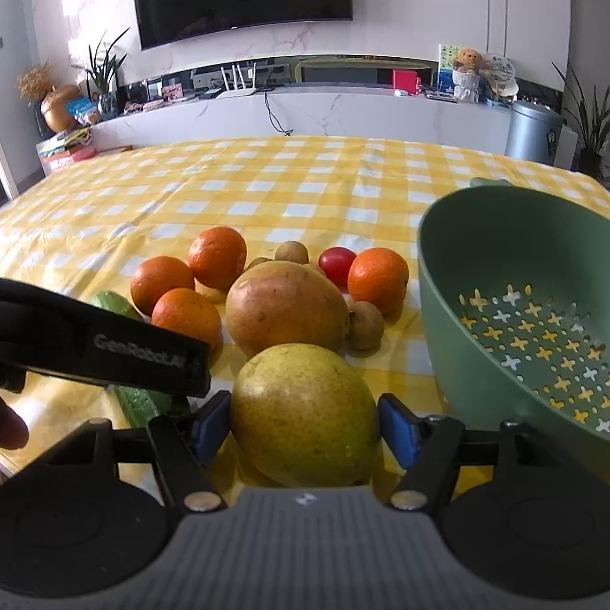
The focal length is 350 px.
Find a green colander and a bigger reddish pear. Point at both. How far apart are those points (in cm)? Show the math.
Green colander: pixel (476, 263), depth ≈ 22.1 cm
Bigger reddish pear: pixel (286, 305), depth ≈ 16.9 cm
Difference across the image ≈ 13.0 cm
Depth difference = 22.1 − 16.9 = 5.2 cm
Total distance = √(difference across the image² + depth difference²) = √(13.0² + 5.2²) = 14.0 cm
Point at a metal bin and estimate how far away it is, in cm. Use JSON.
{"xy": [533, 132], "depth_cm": 110.4}
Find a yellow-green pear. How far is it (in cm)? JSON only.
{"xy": [305, 413], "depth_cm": 10.8}
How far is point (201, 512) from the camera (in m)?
0.05
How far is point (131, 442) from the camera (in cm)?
8.3
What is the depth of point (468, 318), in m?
0.22
